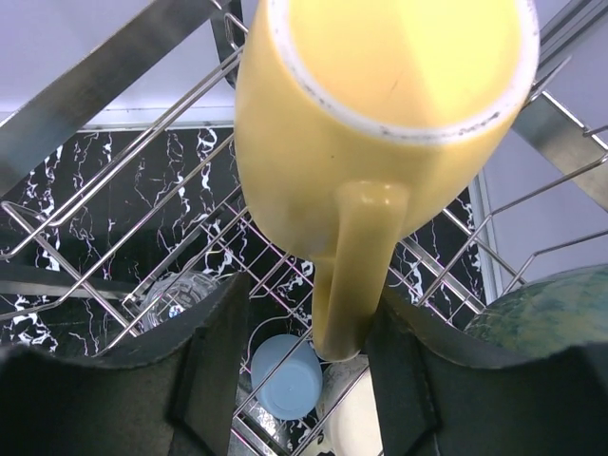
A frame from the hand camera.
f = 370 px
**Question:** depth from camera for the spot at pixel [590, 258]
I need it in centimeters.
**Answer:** 41.7 cm, roughly.

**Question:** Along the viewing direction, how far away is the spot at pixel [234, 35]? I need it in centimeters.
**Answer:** The depth is 20.6 cm.

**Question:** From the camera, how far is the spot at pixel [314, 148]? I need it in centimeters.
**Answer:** About 7.9 cm.

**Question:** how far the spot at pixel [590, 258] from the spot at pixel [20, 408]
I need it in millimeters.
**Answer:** Looks like 516 mm.

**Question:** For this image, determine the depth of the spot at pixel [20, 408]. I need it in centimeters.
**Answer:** 3.7 cm, roughly.

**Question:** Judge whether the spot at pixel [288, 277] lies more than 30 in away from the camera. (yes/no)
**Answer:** no

